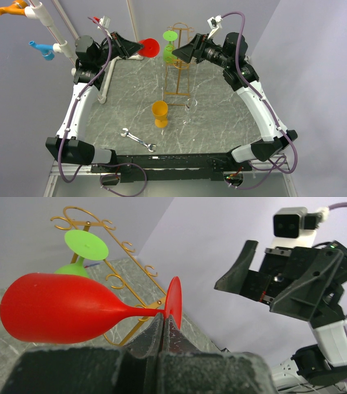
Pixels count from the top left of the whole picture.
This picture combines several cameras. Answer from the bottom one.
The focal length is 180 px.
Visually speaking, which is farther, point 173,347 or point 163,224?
point 163,224

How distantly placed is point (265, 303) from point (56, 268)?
66.5 cm

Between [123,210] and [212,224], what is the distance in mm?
382

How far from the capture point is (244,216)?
0.710 metres

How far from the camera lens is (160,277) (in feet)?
3.243

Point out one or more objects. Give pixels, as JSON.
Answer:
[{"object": "red glass", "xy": [61, 308]}]

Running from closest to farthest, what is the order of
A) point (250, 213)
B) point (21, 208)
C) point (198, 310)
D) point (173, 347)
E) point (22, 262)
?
point (173, 347) → point (21, 208) → point (22, 262) → point (250, 213) → point (198, 310)

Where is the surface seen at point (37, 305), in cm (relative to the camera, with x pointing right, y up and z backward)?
(-12.5, -0.8, -16.2)

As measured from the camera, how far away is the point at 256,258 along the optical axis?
741 mm

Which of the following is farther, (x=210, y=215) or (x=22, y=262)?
(x=210, y=215)

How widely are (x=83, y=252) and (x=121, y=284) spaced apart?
502 mm

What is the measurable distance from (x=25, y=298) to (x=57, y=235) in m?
0.460

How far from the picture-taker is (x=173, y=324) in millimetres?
115

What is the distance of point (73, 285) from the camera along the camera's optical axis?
177 millimetres

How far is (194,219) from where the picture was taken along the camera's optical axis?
0.804 meters

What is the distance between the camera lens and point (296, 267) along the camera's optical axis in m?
0.266

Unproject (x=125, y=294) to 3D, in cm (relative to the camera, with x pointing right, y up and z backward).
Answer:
(-21.0, 0.9, -77.8)

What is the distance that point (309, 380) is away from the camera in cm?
50.3
